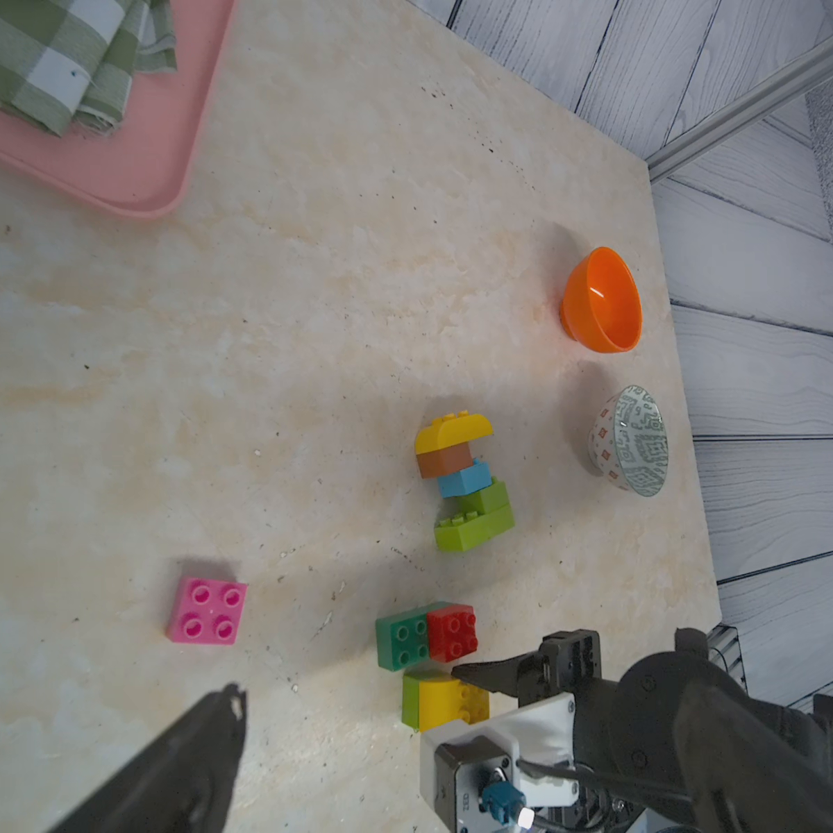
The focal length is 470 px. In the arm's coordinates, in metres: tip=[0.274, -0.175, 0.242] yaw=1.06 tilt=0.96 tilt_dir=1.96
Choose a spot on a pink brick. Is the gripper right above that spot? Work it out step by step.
Pink brick: at (209, 602)
Where the gripper would land: (192, 616)
Gap right in the picture ≈ 0.008 m
Gap up in the picture ≈ 0.006 m
Picture right, in the arm's axes = (cos(yaw), sin(yaw)) = (cos(1.06), sin(1.06)) = (0.489, 0.872)
Picture up, in the arm's axes = (-sin(yaw), cos(yaw)) = (-0.872, 0.489)
Move = gap right × picture right + gap up × picture up = 0.008 × (0.489, 0.872) + 0.006 × (-0.872, 0.489) = (-0.001, 0.010) m
Goal = tip + move = (0.274, -0.175) + (-0.001, 0.010) = (0.273, -0.165) m
Length of the move = √((-0.001)² + 0.010²) = 0.010 m
Lined up (within 0.02 m)? 0.010 < 0.02, so yes
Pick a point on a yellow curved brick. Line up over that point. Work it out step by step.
Yellow curved brick: at (455, 429)
Where the gripper would land: (192, 616)
Gap right in the picture ≈ 0.170 m
Gap up in the picture ≈ 0.120 m
Picture right, in the arm's axes = (cos(yaw), sin(yaw)) = (cos(1.06), sin(1.06)) = (0.489, 0.872)
Picture up, in the arm's axes = (-sin(yaw), cos(yaw)) = (-0.872, 0.489)
Move = gap right × picture right + gap up × picture up = 0.170 × (0.489, 0.872) + 0.120 × (-0.872, 0.489) = (-0.022, 0.207) m
Goal = tip + move = (0.274, -0.175) + (-0.022, 0.207) = (0.252, 0.032) m
Length of the move = √((-0.022)² + 0.207²) = 0.208 m
Lined up already (within 0.02 m)? 0.208 ≥ 0.02, so no
